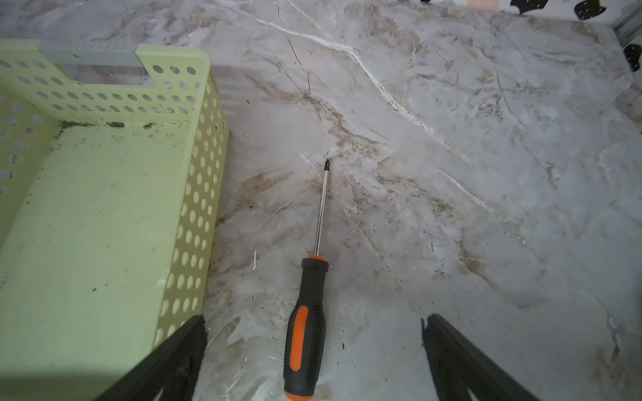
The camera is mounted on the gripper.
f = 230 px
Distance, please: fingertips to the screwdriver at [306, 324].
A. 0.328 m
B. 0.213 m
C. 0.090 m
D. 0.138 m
C
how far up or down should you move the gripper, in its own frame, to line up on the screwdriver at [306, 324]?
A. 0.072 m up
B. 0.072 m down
B
